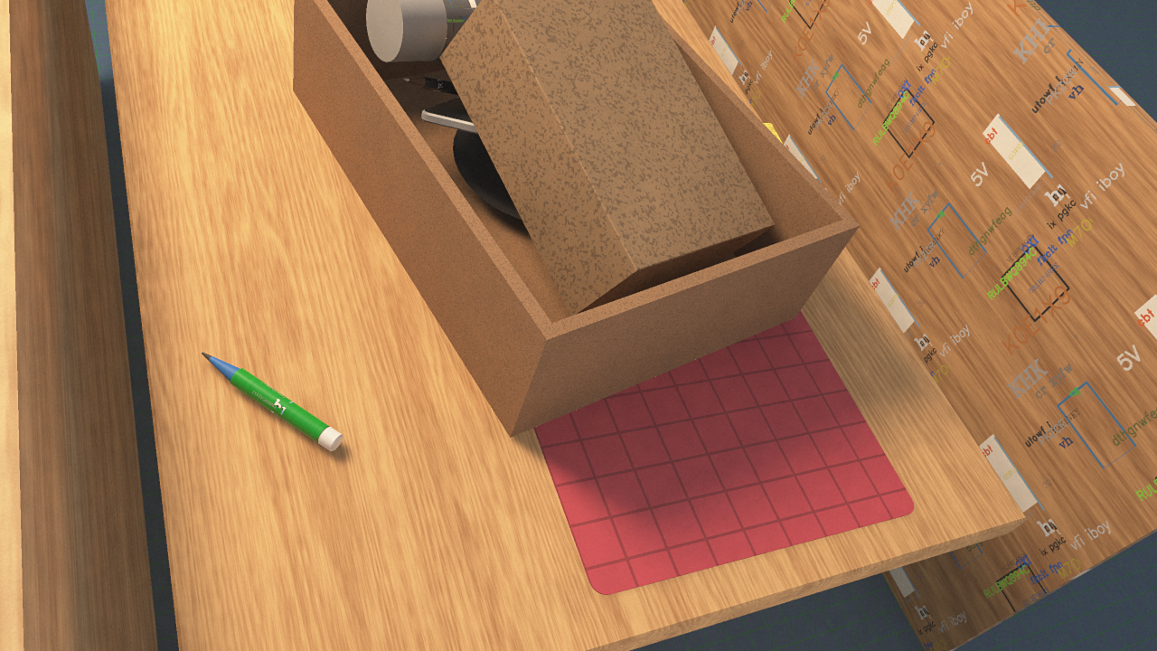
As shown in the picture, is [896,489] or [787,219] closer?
[896,489]

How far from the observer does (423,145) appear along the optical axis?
25.39 inches

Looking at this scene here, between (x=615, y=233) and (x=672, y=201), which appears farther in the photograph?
(x=672, y=201)

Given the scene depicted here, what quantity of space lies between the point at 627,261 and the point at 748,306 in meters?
0.13

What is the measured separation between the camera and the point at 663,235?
0.67 meters

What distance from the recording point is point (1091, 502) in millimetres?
1060

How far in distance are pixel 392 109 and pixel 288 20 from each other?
303 mm

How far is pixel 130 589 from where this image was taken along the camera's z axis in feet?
2.77

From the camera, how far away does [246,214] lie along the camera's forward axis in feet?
2.37

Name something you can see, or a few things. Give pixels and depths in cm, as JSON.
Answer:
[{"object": "box", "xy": [603, 144], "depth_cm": 66.7}]

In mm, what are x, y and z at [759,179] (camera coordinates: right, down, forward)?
(156, -126, 777)

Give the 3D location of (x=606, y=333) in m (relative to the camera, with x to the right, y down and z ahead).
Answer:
(0.019, 0.005, 0.607)

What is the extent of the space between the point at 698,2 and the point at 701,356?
111.5cm

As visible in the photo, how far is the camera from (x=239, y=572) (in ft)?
1.80

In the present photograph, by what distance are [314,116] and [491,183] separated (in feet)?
0.55

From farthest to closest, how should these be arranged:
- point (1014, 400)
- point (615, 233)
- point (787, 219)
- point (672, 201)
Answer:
point (1014, 400), point (787, 219), point (672, 201), point (615, 233)

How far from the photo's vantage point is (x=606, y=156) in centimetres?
66.4

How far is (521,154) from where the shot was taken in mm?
686
